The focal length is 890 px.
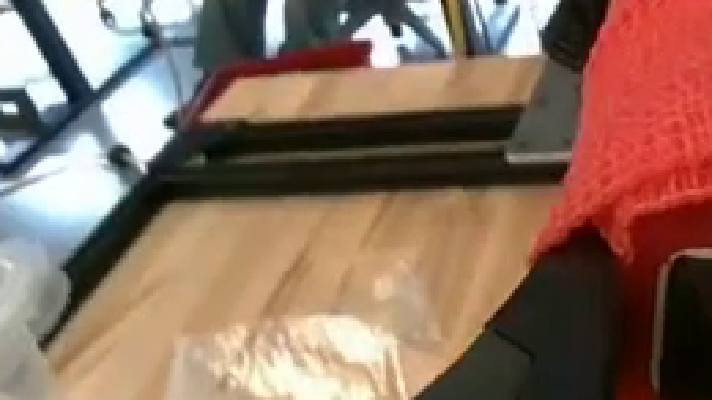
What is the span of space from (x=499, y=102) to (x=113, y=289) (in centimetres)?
30.3

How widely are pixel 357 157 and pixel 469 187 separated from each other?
0.315ft

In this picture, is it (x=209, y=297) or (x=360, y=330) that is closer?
(x=360, y=330)

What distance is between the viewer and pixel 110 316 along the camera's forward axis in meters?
0.629

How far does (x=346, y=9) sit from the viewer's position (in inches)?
94.23

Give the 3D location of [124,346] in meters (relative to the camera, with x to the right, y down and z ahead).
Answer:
(-0.139, 0.089, 0.600)

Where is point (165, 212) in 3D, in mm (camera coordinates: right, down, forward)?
(-139, 7, 715)

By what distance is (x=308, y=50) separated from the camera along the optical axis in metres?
2.341

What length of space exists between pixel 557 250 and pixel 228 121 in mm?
682

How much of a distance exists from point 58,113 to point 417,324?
9.372 ft

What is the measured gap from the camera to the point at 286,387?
0.504 meters

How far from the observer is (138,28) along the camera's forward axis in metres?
3.554

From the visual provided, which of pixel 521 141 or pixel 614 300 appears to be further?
pixel 521 141

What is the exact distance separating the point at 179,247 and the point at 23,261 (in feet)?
0.896

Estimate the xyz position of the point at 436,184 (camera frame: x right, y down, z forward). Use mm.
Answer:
(58, -11, 621)

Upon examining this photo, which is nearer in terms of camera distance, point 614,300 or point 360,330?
point 614,300

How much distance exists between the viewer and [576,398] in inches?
2.50

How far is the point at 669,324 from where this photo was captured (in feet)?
0.286

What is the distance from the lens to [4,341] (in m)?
0.382

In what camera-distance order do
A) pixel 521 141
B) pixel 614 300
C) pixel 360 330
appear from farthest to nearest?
pixel 521 141 > pixel 360 330 > pixel 614 300

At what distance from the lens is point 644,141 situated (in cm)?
9.8

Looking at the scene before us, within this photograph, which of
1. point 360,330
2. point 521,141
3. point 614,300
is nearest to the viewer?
point 614,300

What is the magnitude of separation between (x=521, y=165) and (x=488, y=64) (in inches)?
7.09
